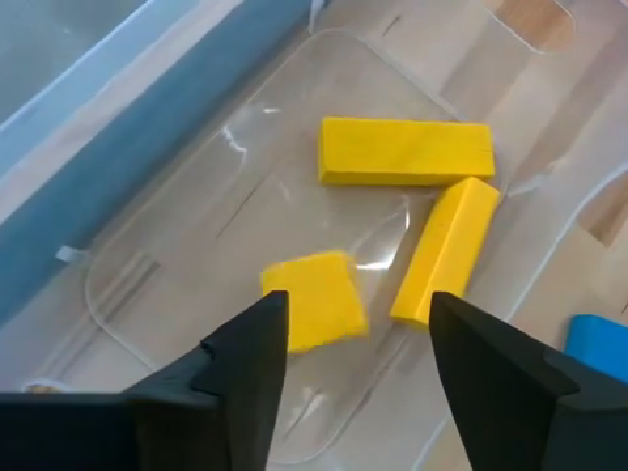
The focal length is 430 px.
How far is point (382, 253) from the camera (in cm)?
18.9
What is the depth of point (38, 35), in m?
0.185
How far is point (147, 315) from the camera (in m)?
0.169
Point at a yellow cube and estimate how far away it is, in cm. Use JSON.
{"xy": [315, 304], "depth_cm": 14.5}
